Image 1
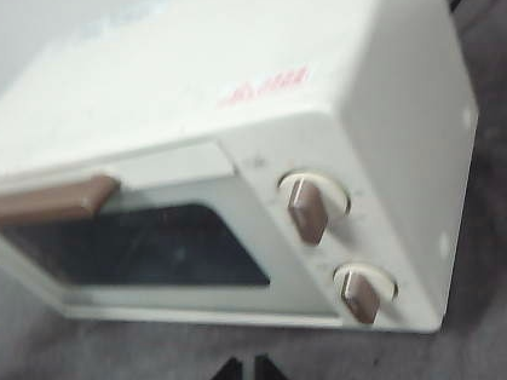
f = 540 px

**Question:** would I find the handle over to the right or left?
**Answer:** left

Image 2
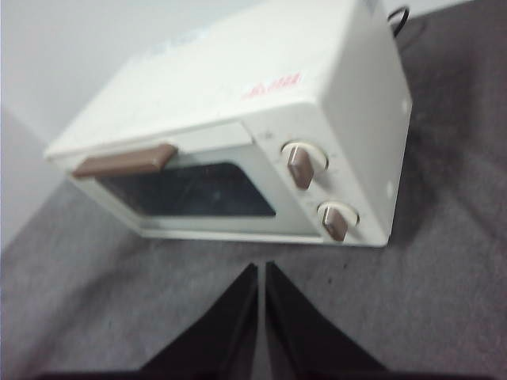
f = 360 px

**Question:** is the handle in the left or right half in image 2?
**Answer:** left

